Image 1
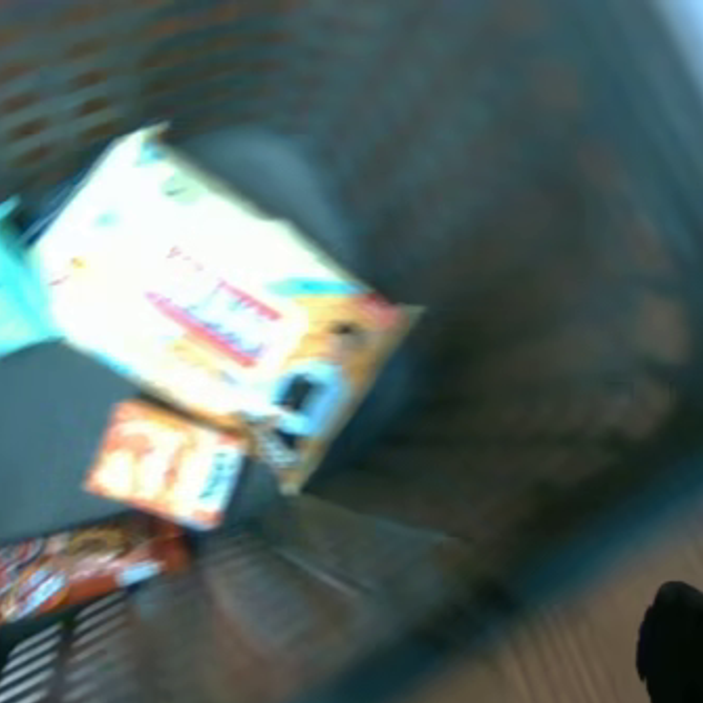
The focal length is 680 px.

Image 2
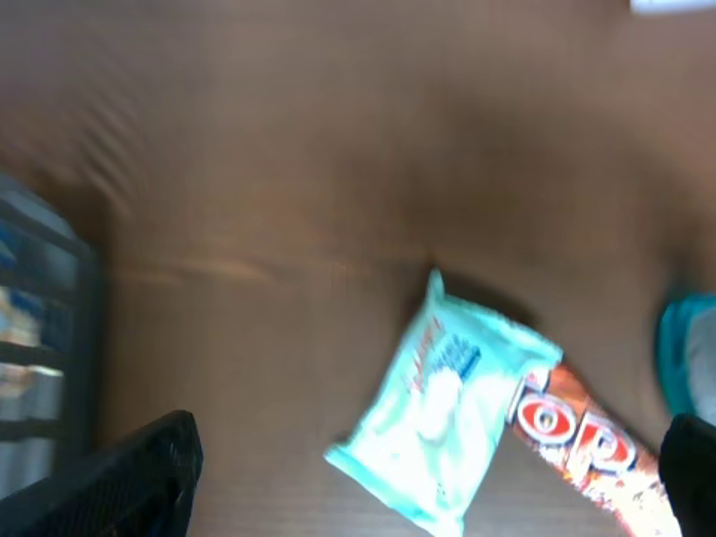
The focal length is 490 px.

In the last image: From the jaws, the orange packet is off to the right as seen in the photo.
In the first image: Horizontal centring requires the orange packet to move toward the right.
